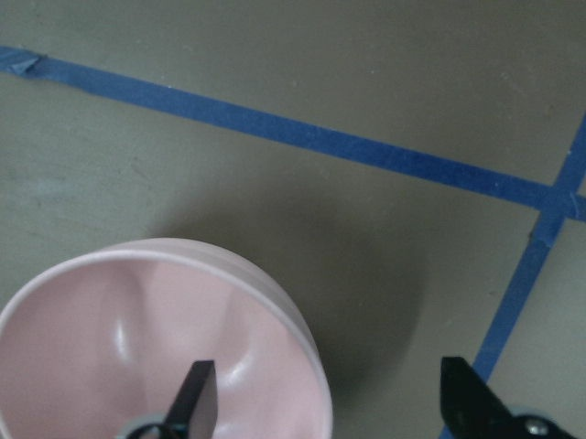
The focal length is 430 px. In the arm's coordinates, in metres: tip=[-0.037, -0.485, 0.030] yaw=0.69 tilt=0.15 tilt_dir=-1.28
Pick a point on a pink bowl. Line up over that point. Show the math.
Pink bowl: at (104, 333)
Going straight down, the gripper lands at: (326, 373)
Error right in the image ~ -0.096 m
Error up in the image ~ 0.006 m
Image right, in the arm's axes = (cos(yaw), sin(yaw)) = (cos(0.69), sin(0.69)) = (0.771, 0.637)
Image up, in the arm's axes = (-sin(yaw), cos(yaw)) = (-0.637, 0.771)
Move = error right * image right + error up * image up = -0.096 * (0.771, 0.637) + 0.006 * (-0.637, 0.771) = (-0.078, -0.057) m
Target = tip + move = (-0.037, -0.485) + (-0.078, -0.057) = (-0.115, -0.542) m
Length of the move = sqrt((-0.078)**2 + (-0.057)**2) = 0.097 m
Already lined up (within 0.02 m)? 0.097 >= 0.02, so no
